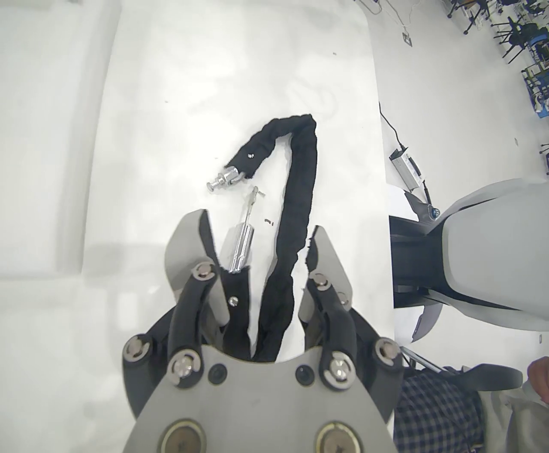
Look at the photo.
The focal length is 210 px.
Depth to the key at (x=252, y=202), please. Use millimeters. 229 millimeters
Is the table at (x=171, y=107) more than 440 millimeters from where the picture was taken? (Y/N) N
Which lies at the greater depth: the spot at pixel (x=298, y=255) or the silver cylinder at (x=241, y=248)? the spot at pixel (x=298, y=255)
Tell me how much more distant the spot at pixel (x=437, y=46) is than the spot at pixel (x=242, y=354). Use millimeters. 1806 millimeters
